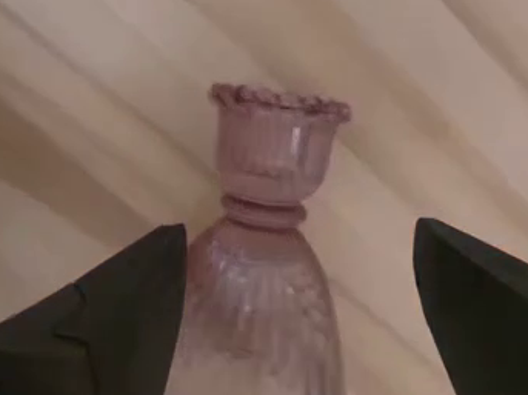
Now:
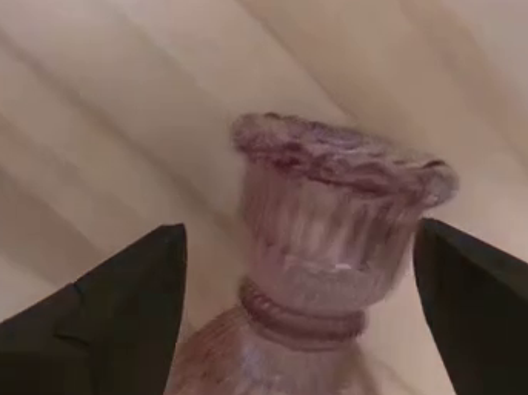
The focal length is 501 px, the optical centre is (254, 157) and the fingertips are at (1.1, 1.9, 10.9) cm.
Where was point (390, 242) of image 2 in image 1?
[316, 149]
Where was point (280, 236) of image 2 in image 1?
[243, 155]
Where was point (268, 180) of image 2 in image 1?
[233, 121]
